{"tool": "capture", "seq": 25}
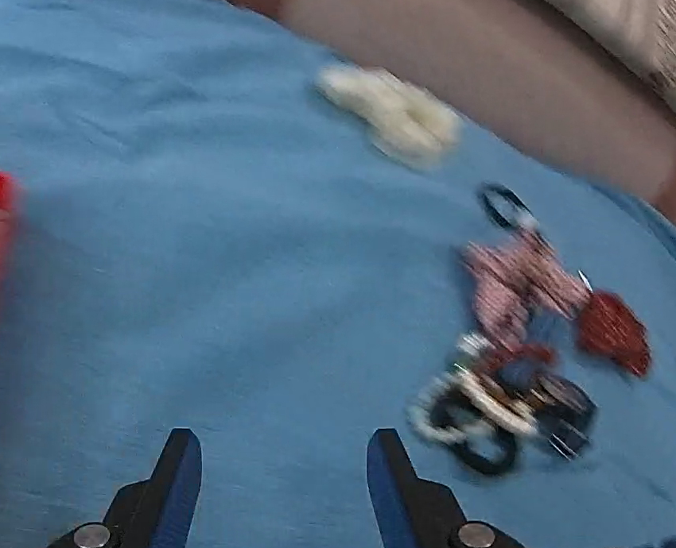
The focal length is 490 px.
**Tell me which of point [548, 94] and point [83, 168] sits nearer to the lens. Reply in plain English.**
Point [83, 168] is nearer.

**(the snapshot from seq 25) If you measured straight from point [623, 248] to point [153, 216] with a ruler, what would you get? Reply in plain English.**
Around 54 centimetres, point to point.

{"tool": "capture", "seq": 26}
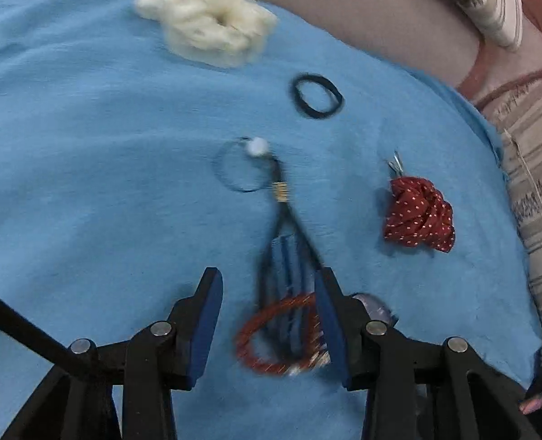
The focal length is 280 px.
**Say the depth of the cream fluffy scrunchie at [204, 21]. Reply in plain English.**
Roughly 17 centimetres from the viewpoint.

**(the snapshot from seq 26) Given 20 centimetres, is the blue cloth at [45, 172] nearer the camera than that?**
Yes

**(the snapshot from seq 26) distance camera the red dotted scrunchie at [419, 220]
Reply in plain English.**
Roughly 20 centimetres from the viewpoint.

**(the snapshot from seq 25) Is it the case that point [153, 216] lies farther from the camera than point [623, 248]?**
No

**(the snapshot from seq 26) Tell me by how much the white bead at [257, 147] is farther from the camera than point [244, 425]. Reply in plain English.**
Estimated 6 centimetres.

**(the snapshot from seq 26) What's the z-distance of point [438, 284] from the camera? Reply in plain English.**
It's about 22 centimetres away.

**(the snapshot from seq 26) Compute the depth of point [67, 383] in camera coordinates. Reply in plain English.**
5 centimetres from the camera.

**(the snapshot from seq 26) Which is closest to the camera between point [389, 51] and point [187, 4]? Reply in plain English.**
Point [187, 4], by the look of it.

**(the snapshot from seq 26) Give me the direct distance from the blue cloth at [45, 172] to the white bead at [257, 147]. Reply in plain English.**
Roughly 13 centimetres.

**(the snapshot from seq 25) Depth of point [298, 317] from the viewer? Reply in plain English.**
23 centimetres from the camera.

